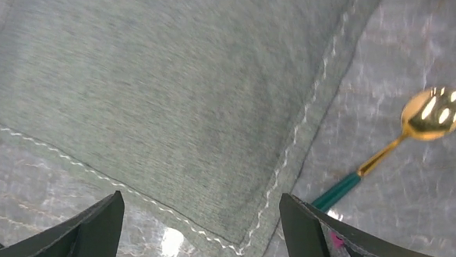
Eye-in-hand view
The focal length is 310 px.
Q: Report fingertip-to-spoon range.
A: 8.7 inches in a straight line.
Q: In gripper-forward terms, how far away is the slim teal handle from the tips?
A: Looks like 2.9 inches.
Q: Please report the left/right offset of the slim teal handle from the gripper.
A: Approximately 4.8 inches right.
